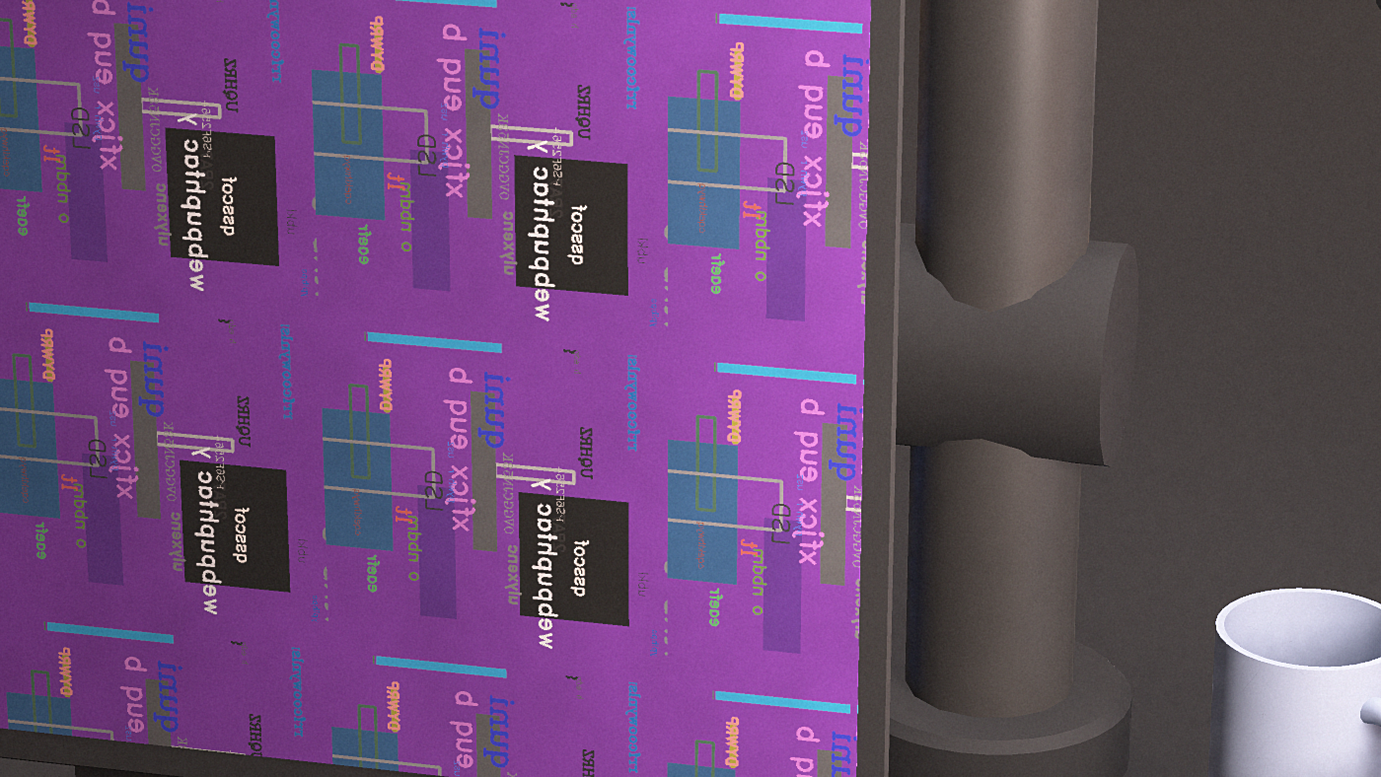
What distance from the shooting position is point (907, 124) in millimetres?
2459

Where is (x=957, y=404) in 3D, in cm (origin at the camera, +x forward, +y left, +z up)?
(165.0, -9.8, -0.6)

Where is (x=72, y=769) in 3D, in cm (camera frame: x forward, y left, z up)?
(173.8, 23.9, -14.8)

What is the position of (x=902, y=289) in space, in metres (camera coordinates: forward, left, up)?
(1.651, -0.078, 0.036)

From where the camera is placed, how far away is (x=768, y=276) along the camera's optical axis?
4.515 ft

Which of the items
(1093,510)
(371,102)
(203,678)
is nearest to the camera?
(371,102)

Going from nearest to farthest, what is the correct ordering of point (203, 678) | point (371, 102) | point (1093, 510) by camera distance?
point (371, 102), point (203, 678), point (1093, 510)

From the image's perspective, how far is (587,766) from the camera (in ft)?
4.771

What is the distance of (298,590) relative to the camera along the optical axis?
4.771ft

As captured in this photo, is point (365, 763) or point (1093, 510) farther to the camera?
point (1093, 510)

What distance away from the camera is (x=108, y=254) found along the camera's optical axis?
1.425 metres

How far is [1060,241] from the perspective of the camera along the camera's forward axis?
1637 millimetres

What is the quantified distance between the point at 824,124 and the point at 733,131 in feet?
0.093

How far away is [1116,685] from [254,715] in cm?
39.9

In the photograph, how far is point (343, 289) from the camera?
1.411 meters

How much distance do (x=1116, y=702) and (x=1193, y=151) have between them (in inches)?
29.65

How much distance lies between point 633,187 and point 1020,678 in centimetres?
39.3

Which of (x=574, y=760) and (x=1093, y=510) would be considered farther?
(x=1093, y=510)

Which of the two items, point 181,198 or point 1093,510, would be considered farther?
point 1093,510

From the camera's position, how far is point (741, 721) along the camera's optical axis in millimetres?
1435

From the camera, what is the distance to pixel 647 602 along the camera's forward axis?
1427 millimetres

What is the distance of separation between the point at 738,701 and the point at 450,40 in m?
0.233

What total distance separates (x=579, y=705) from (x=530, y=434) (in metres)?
0.095
